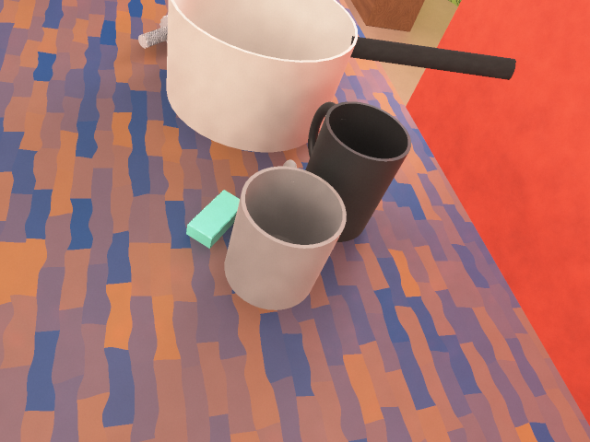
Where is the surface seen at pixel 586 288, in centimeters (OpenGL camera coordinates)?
(49.3, -11.5, -77.4)

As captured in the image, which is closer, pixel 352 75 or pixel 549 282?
pixel 352 75

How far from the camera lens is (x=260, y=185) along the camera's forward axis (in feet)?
1.206

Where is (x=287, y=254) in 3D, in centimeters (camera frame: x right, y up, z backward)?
(-0.6, -2.4, -32.3)

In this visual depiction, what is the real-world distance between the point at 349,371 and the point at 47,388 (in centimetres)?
21.6

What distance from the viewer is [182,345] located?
0.343m

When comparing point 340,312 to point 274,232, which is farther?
point 274,232

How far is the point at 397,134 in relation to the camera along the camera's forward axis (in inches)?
16.34

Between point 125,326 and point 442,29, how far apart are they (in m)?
2.645

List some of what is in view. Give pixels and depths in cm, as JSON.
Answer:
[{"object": "block", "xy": [214, 219], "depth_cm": 40.7}, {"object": "mug", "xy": [352, 167], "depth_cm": 37.6}, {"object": "pot", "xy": [276, 88], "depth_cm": 44.1}]

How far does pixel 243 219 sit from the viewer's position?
12.94 inches

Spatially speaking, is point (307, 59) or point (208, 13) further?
point (307, 59)

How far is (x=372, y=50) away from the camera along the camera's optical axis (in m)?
0.484

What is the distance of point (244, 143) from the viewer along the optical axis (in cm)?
49.2

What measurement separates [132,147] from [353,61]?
1.249ft

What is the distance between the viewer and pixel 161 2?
0.658 meters

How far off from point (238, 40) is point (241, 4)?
49 millimetres

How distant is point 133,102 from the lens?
50.4 cm
